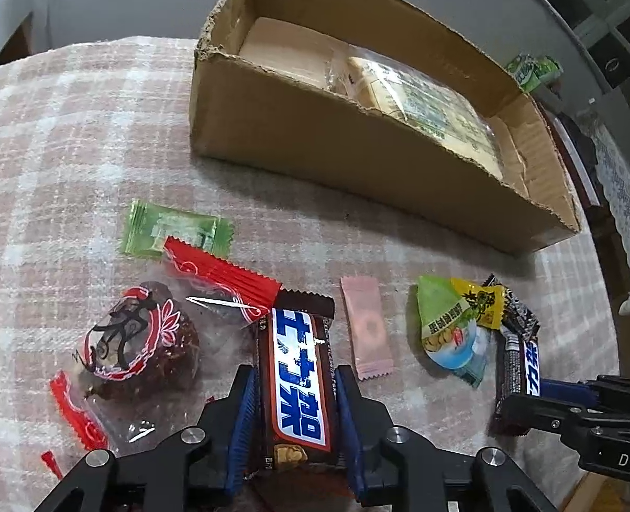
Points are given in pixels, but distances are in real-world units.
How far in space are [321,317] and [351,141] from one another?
0.074 m

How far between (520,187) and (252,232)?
0.233 meters

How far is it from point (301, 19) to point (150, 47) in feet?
0.389

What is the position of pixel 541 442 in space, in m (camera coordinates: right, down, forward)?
(0.186, 0.140, 0.179)

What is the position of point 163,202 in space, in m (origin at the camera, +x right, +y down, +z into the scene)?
(-0.068, -0.026, 0.134)

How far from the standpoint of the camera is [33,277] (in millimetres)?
99

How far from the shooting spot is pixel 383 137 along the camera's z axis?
123 millimetres

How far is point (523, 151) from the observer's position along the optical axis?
23.9 centimetres

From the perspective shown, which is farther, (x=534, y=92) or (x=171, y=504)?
(x=534, y=92)

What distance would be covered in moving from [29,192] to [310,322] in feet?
0.487

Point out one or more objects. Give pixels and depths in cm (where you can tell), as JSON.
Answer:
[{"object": "open cardboard box", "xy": [369, 148], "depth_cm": 13.2}, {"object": "pink sachet", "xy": [367, 334], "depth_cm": 14.7}, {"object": "green candy", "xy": [176, 229], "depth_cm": 12.8}, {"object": "clear-wrapped pale cake pack", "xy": [422, 100]}, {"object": "checked tablecloth", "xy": [13, 163]}]

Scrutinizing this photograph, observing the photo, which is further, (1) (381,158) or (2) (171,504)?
(1) (381,158)

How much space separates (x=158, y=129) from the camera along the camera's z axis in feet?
0.476

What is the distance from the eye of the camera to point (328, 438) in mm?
92

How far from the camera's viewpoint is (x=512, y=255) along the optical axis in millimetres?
223

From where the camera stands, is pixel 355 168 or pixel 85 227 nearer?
pixel 85 227

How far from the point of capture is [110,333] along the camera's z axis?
8.9 cm

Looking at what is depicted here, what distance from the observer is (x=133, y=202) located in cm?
12.8
